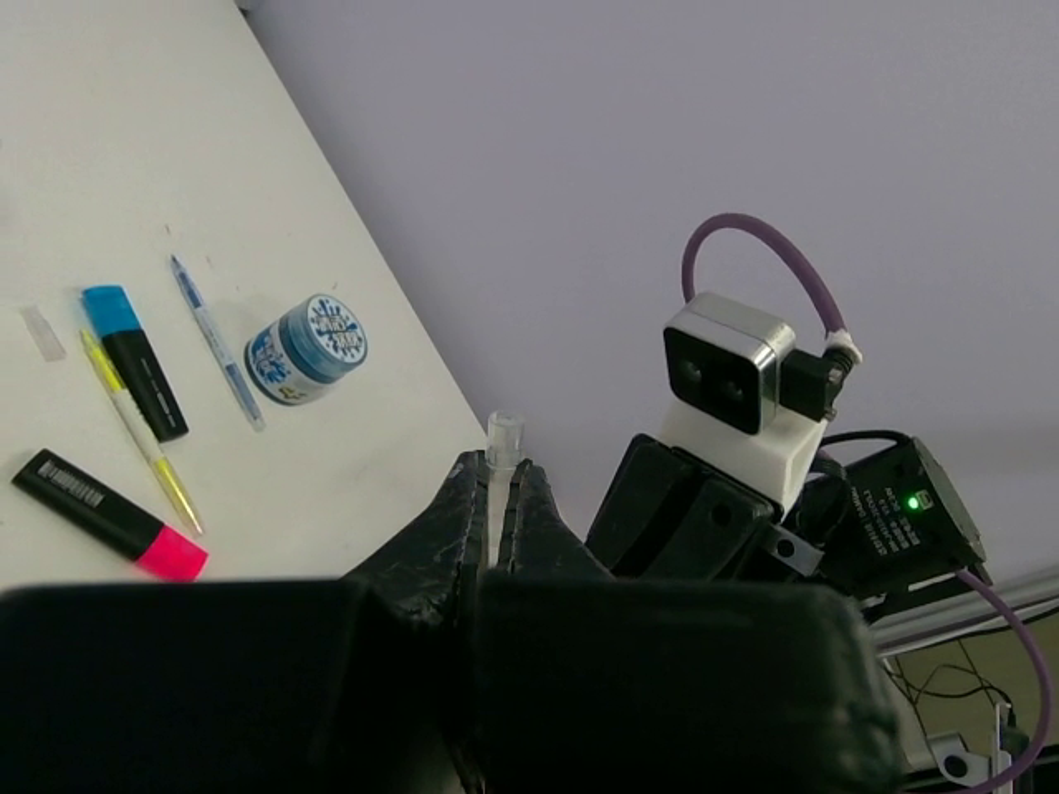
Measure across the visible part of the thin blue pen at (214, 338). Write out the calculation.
Real span: about 14.6 cm
Edge pixels: (172, 257), (261, 429)
Span in the image = sqrt((261 - 172)^2 + (429 - 257)^2) = 194 px
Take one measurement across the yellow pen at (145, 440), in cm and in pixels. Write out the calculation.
Real span: about 14.2 cm
Edge pixels: (81, 331), (199, 532)
Span in the image = sqrt((199 - 81)^2 + (532 - 331)^2) = 233 px
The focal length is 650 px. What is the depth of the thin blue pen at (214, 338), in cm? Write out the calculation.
Distance from the camera = focal length * real span / span in the image = 650 * 14.6 / 194 = 48.9 cm
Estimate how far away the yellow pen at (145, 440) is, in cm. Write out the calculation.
Distance from the camera = focal length * real span / span in the image = 650 * 14.2 / 233 = 39.6 cm
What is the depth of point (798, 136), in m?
0.645
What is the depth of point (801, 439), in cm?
22.9
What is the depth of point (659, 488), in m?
0.234
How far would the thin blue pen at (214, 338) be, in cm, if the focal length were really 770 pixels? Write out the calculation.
Distance from the camera = focal length * real span / span in the image = 770 * 14.6 / 194 = 57.9 cm
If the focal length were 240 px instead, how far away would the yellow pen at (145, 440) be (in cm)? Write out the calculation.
Distance from the camera = focal length * real span / span in the image = 240 * 14.2 / 233 = 14.6 cm
